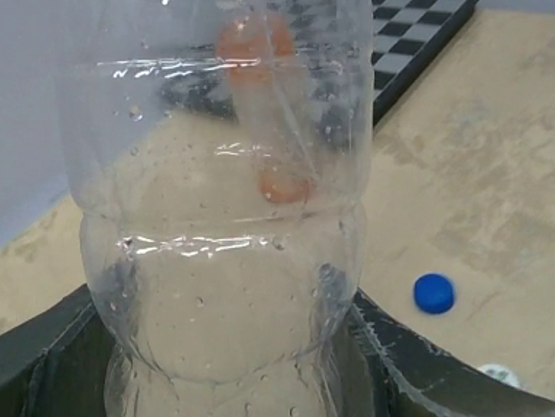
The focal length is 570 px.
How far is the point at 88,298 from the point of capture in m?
0.115

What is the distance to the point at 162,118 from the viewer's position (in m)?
0.087

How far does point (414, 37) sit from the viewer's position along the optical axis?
0.682m

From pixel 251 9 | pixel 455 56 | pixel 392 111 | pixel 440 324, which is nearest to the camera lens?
pixel 251 9

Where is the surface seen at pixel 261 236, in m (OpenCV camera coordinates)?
(-0.003, 0.004, 0.092)

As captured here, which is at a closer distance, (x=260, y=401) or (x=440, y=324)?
(x=260, y=401)

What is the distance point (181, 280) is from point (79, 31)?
0.044 m

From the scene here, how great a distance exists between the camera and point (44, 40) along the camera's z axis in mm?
622

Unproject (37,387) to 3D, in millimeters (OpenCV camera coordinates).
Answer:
(-35, 26, 82)

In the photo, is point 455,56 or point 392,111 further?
point 455,56

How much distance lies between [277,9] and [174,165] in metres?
0.030

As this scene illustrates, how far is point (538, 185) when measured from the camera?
494 mm

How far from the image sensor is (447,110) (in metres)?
0.598

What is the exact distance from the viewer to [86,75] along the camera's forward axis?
0.091 meters

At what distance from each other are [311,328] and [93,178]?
0.145ft

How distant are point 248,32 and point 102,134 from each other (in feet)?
0.093

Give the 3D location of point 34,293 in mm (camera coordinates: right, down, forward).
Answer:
(-241, 84, 555)

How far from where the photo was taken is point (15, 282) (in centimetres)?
57.5

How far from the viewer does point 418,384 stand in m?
0.080

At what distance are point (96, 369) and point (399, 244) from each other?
0.398 meters

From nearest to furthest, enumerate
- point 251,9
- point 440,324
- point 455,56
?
point 251,9
point 440,324
point 455,56

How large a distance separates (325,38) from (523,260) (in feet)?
1.308

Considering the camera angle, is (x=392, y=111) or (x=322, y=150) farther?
(x=392, y=111)
